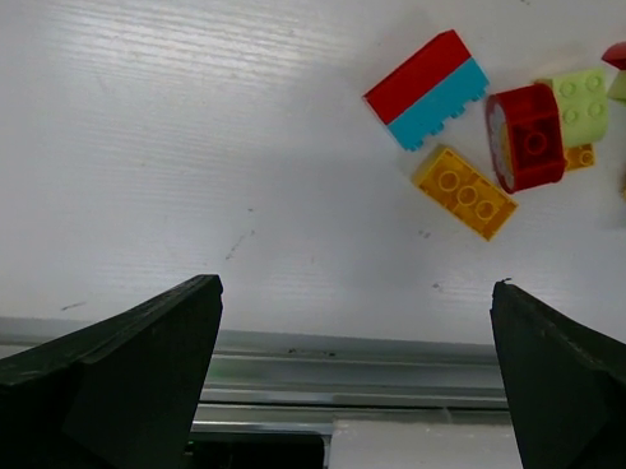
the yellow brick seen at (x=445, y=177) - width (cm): 3.1
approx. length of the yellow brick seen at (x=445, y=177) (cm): 6.6
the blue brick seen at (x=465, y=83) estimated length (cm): 6.2
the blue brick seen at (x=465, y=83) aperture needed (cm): 1.9
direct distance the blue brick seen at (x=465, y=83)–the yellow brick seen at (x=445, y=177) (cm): 6.0
